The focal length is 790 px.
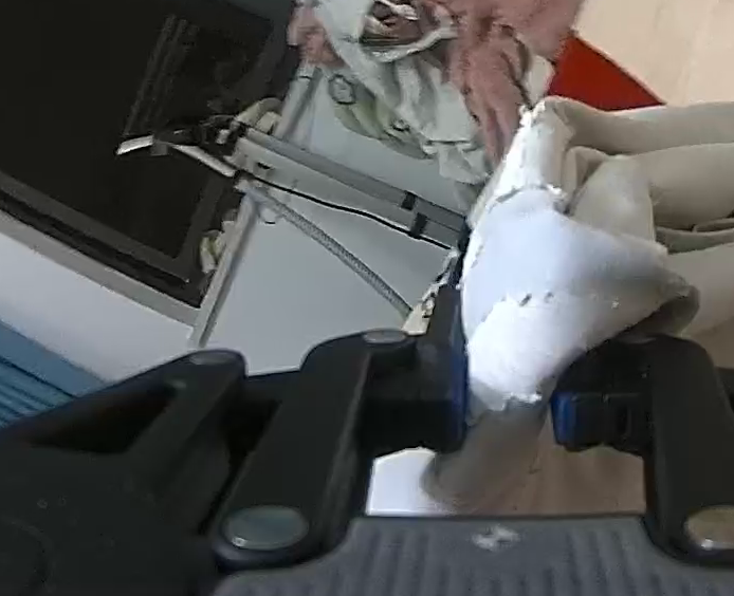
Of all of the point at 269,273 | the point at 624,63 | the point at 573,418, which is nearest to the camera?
the point at 573,418

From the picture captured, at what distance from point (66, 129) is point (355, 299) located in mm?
907

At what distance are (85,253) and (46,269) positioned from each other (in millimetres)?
126

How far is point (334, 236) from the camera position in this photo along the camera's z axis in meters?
1.82

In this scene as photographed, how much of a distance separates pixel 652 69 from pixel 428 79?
0.85 meters

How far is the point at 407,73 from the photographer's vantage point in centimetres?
132.9

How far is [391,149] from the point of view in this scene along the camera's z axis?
68.56 inches

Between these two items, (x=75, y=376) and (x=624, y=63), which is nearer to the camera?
(x=624, y=63)

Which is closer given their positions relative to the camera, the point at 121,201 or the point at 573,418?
the point at 573,418

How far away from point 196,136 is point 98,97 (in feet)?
1.85

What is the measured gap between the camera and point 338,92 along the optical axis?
1568mm

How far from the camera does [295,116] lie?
178.8 centimetres

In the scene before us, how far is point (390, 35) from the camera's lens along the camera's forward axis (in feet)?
4.13

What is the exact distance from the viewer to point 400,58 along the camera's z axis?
128.2cm

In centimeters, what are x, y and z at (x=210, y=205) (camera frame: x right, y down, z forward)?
(-41.9, -23.4, 206.5)

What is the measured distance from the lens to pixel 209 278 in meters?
2.09

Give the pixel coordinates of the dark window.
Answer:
(32,54)

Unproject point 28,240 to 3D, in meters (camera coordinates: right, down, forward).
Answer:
(-0.942, -0.113, 2.034)
